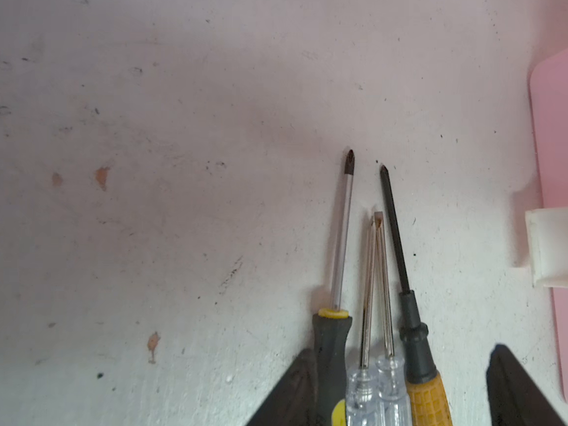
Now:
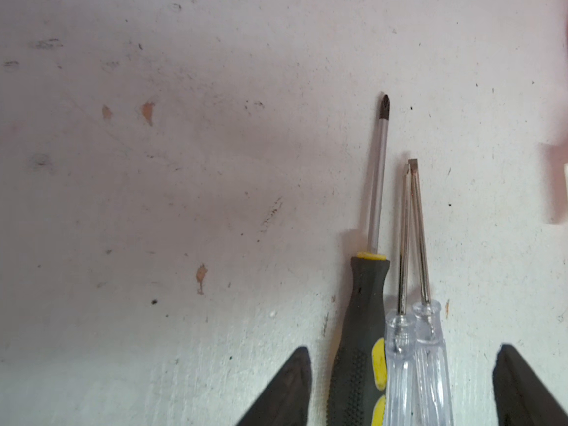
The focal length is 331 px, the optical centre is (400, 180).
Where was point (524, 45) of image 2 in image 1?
[486, 96]
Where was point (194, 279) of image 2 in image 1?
[145, 348]
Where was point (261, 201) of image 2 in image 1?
[220, 262]
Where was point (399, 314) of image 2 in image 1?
[361, 369]
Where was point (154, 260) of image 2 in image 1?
[102, 330]
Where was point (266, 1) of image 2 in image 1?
[231, 62]
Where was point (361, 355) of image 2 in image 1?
[320, 420]
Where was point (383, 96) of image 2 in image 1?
[348, 151]
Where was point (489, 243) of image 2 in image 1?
[454, 289]
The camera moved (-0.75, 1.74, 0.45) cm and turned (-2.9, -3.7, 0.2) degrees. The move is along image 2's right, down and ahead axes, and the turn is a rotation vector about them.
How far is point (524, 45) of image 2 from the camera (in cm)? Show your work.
Match in image 1: (486, 96)
Lens distortion: small, but non-square pixels can throw off triangulation
Depth ≈ 22.0 cm
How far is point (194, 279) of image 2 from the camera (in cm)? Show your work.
Match in image 1: (145, 348)
Lens distortion: small, but non-square pixels can throw off triangulation
Depth ≈ 13.3 cm
